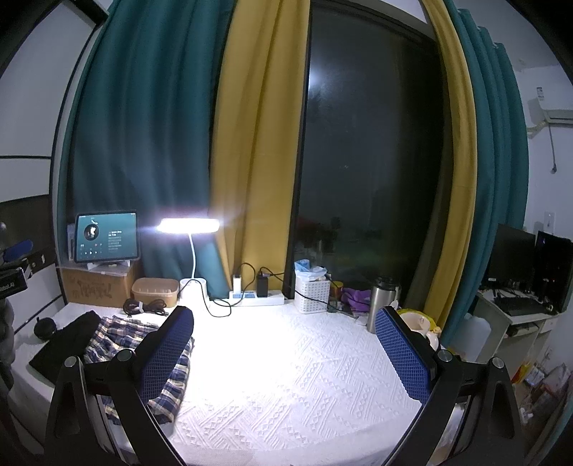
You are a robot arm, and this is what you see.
**Question:** Of point 166,179 and point 365,138, which has the smaller depth?
**Answer:** Point 166,179.

**Question:** Give me the range from the camera to point 153,113. Roughly is fine. Don't use digits.
**Answer:** Five hundred twelve millimetres.

**Question:** What depth would a depth sensor at the camera report for point 247,310? Roughly is fine. Don't use digits.
**Answer:** Six hundred ninety-five millimetres.

**Question:** Estimate the distance that separates point 365,138 and point 153,113. Roughly is fine. Don't use digits.
**Answer:** Seven hundred sixty-seven millimetres.

**Question:** What is the distance between the camera and point 271,119? Roughly is fine. Don't use digits.
**Answer:** Five hundred seventy-six millimetres.

**Question:** Point 247,310 from point 136,267, distance? Roughly is fine. Don't use digits.
**Answer:** Four hundred twenty-seven millimetres.

**Question:** Tell me how far it is between point 338,94 and point 166,179. Roughly is fine. Don't use digits.
**Answer:** Six hundred eighty-five millimetres.

